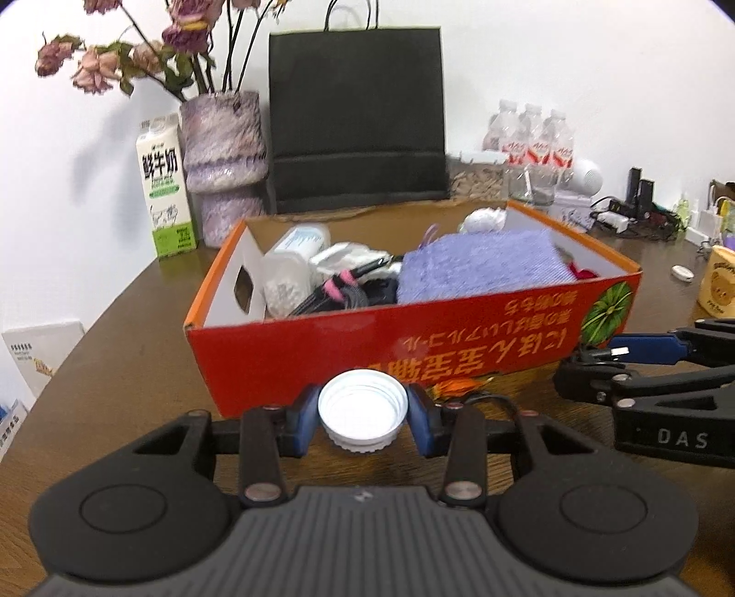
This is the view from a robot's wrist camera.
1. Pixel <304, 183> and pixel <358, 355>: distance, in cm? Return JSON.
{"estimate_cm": 35.9}
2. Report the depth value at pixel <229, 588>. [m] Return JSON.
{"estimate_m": 0.033}
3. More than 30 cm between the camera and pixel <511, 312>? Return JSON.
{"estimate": false}
